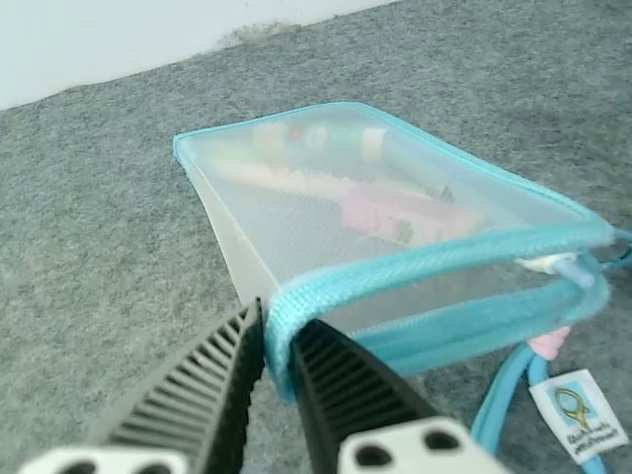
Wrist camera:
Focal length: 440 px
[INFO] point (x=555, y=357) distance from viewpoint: 6.9 inches
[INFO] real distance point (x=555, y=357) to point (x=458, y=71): 7.6 inches
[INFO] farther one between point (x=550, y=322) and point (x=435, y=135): point (x=435, y=135)
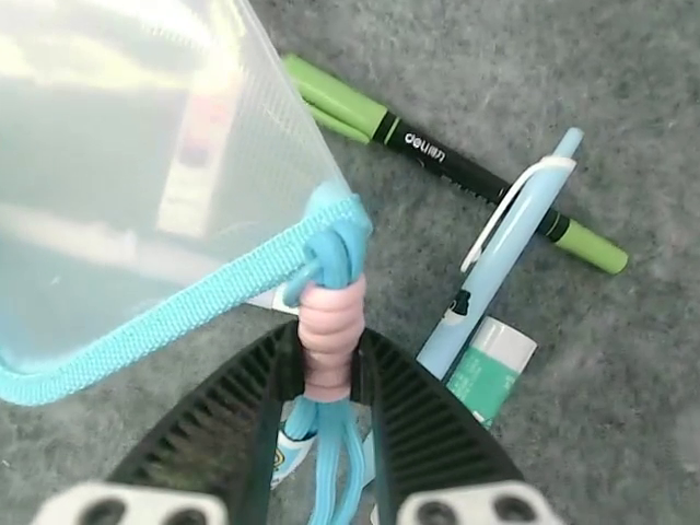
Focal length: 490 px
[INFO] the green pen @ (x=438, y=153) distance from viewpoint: 6.8 inches
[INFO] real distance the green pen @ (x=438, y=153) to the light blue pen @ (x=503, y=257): 1.7 inches
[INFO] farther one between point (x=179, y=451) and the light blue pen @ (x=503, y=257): the light blue pen @ (x=503, y=257)
